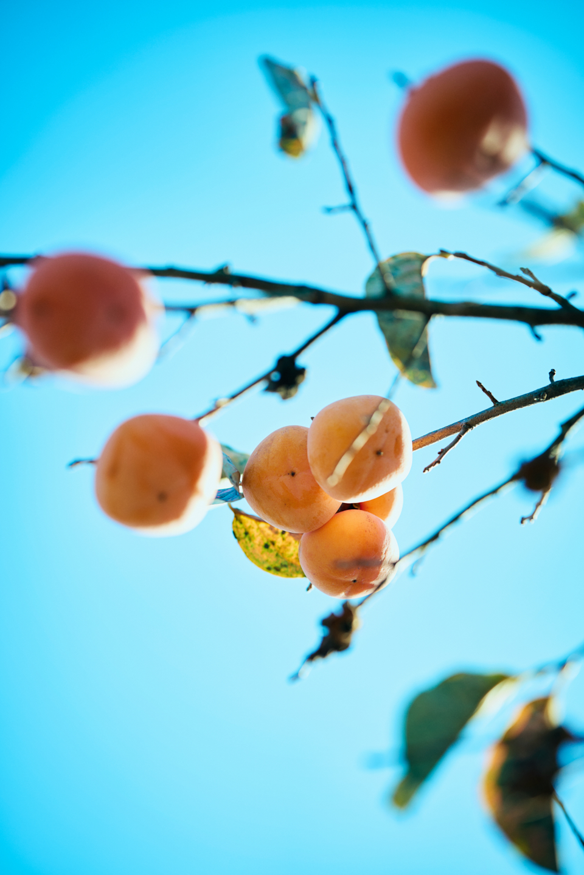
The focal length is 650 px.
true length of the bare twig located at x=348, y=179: 9.9cm
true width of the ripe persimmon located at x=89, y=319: 6.5cm
